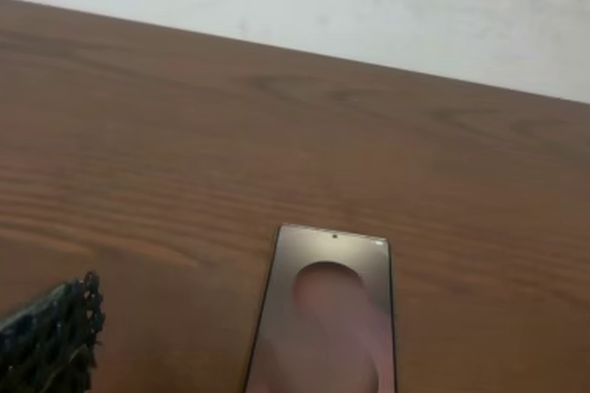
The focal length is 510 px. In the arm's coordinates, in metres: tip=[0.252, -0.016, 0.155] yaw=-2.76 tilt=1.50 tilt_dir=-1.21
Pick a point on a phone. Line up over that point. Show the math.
Phone: at (321, 373)
Where the gripper would land: below the image
Error right in the image ≈ 0.018 m
Error up in the image ≈ 0.102 m
Image right, in the arm's axes = (cos(yaw), sin(yaw)) = (cos(-2.76), sin(-2.76)) = (-0.928, -0.372)
Image up, in the arm's axes = (-sin(yaw), cos(yaw)) = (0.372, -0.928)
Move = error right * image right + error up * image up = 0.018 * (-0.928, -0.372) + 0.102 * (0.372, -0.928) = (0.021, -0.101) m
New position = tip + move = (0.252, -0.016) + (0.021, -0.101) = (0.273, -0.117) m
Distance to move = sqrt(0.021^2 + (-0.101)^2) = 0.103 m
Lined up to begin with (within 0.02 m)? 0.103 >= 0.02, so no
